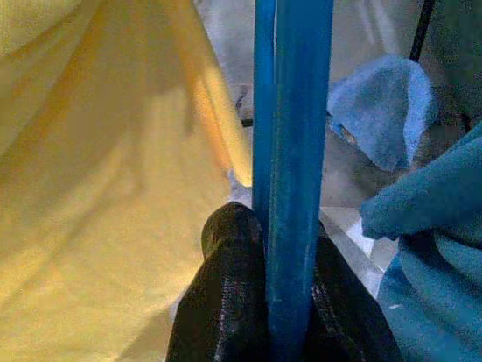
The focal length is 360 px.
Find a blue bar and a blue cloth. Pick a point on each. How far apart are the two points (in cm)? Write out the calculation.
Blue bar: at (303, 22), depth ~ 5.8 cm
Blue cloth: at (386, 104), depth ~ 71.3 cm
Gap in the image plane ~ 34.1 cm
Depth gap = 71.3 - 5.8 = 65.5 cm
Total distance = sqrt(gap in the image plane**2 + depth gap**2) = sqrt(34.1**2 + 65.5**2) = 73.8 cm
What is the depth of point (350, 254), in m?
0.716
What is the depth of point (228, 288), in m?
0.062
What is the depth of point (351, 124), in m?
0.704
